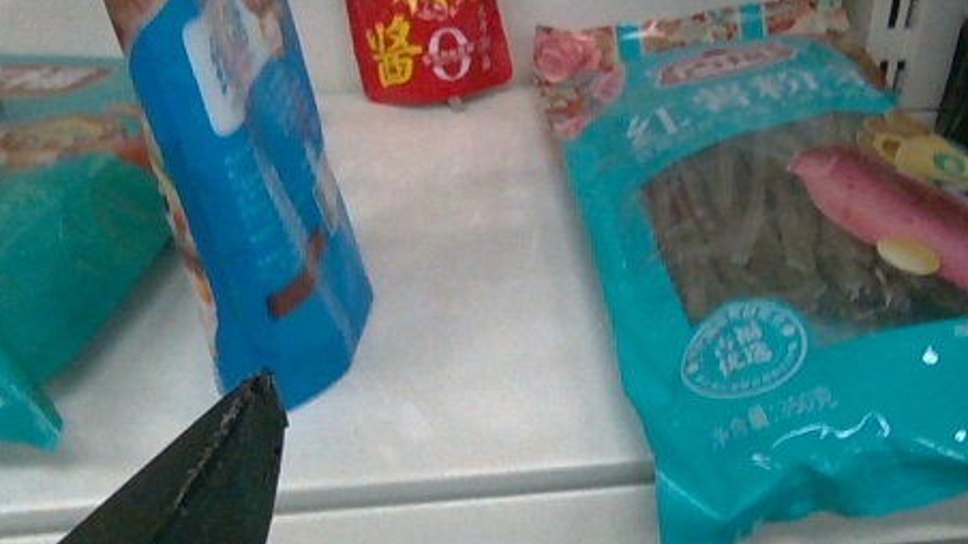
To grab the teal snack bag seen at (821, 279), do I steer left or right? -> right
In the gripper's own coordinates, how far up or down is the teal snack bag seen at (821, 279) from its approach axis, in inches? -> 3.8 down
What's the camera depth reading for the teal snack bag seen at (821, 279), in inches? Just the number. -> 11.7
